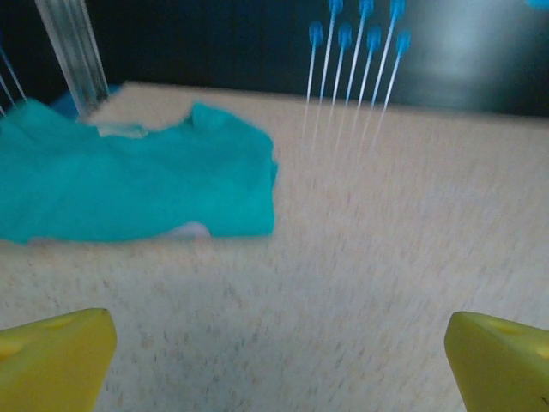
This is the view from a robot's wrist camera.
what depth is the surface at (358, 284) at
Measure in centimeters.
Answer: Approx. 24.7 cm
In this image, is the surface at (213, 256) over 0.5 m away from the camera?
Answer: No
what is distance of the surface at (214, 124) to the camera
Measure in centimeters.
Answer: Approx. 31.4 cm
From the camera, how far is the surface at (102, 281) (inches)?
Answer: Approx. 9.3 in
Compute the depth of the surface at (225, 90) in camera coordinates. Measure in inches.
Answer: Approx. 19.0 in
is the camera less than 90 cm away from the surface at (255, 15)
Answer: Yes
